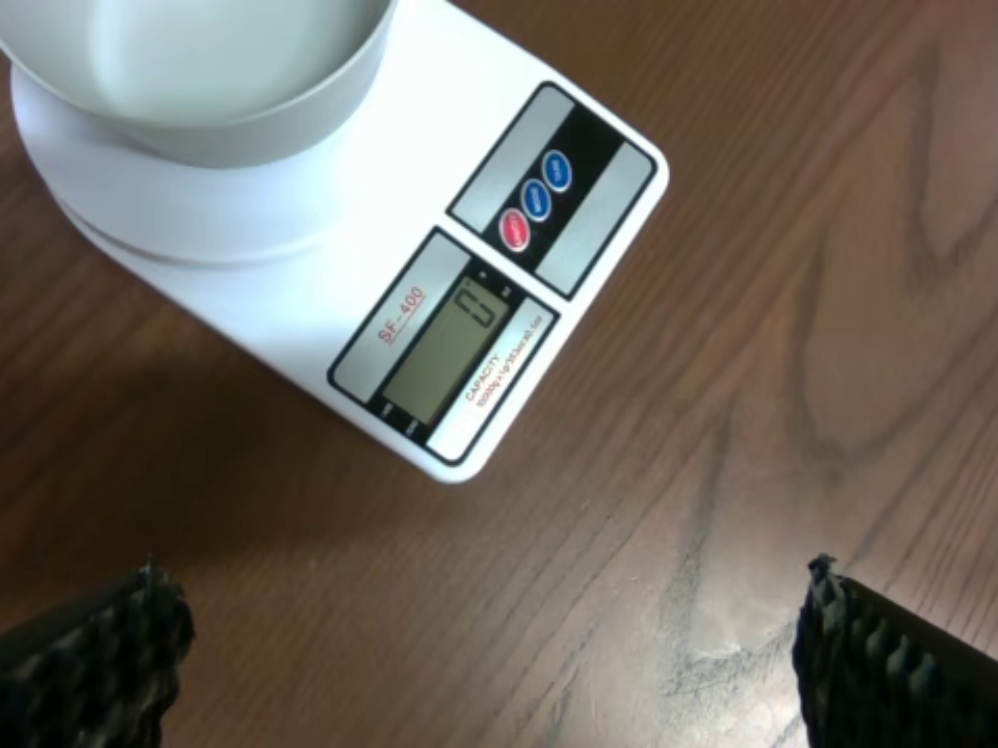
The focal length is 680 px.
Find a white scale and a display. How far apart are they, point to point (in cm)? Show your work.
White scale: at (398, 258), depth: about 23.8 cm
Display: at (473, 312), depth: about 24.1 cm
Gap in the image plane: about 3.2 cm
Depth gap = 24.1 - 23.8 = 0.3 cm
Total distance = sqrt(gap in the image plane^2 + depth gap^2) = sqrt(3.2^2 + 0.3^2) = 3.2 cm
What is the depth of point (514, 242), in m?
0.247
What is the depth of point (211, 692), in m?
0.227
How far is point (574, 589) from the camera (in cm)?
24.4
